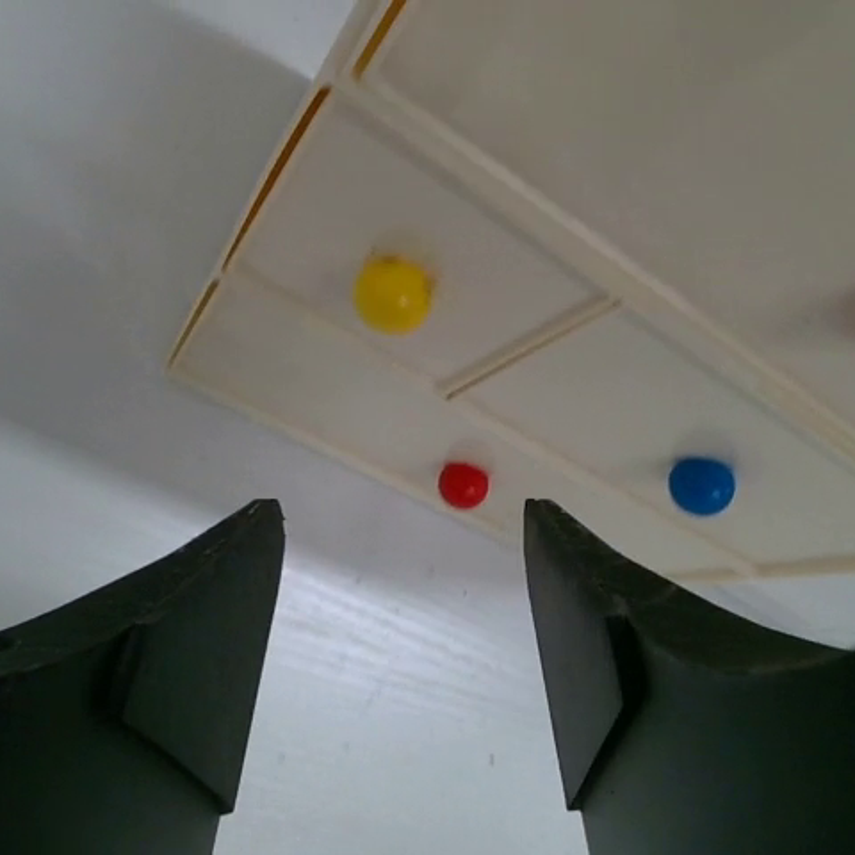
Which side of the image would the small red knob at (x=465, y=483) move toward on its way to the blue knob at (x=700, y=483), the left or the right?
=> right
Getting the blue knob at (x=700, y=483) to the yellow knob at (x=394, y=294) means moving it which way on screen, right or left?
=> left
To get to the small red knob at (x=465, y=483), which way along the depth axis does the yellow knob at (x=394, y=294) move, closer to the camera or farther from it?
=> farther
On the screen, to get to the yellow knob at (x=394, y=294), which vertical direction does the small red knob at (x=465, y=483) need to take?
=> up
